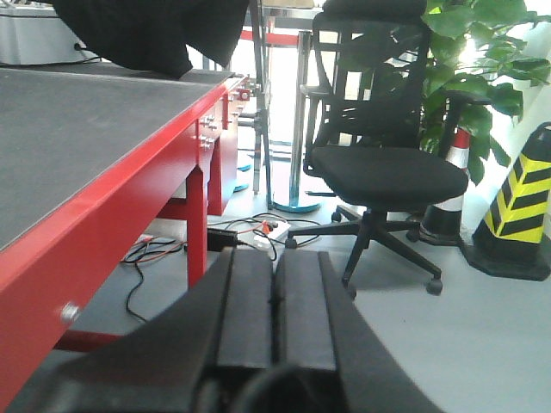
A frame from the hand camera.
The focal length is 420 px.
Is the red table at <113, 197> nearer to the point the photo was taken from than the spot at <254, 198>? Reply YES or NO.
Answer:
YES.
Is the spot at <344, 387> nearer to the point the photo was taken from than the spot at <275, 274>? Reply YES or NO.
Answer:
YES.
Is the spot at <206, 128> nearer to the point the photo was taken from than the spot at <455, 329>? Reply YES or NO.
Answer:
YES.
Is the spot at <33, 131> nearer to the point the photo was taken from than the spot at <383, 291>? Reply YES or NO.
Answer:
YES.
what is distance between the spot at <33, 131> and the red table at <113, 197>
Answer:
29.0 centimetres.
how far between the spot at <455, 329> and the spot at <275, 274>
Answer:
153.5 centimetres.
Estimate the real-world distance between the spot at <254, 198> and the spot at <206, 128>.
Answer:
150.1 centimetres.
